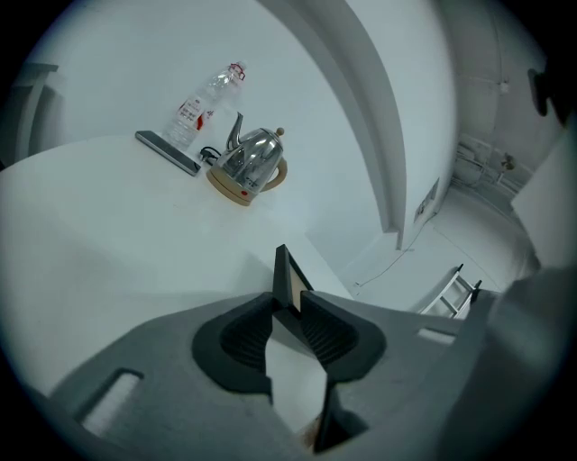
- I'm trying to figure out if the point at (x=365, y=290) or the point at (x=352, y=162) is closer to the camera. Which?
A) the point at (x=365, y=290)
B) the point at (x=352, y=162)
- B
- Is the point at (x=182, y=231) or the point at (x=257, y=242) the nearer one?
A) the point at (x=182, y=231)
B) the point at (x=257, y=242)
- A
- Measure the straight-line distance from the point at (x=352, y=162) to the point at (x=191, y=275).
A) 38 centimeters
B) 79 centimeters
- B
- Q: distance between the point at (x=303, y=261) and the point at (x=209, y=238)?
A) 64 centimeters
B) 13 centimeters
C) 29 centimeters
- C
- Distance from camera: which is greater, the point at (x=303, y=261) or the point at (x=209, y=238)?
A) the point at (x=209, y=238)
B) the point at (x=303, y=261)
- B
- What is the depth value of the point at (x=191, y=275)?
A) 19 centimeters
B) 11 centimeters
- B
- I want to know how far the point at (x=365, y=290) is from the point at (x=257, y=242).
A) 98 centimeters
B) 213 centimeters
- B
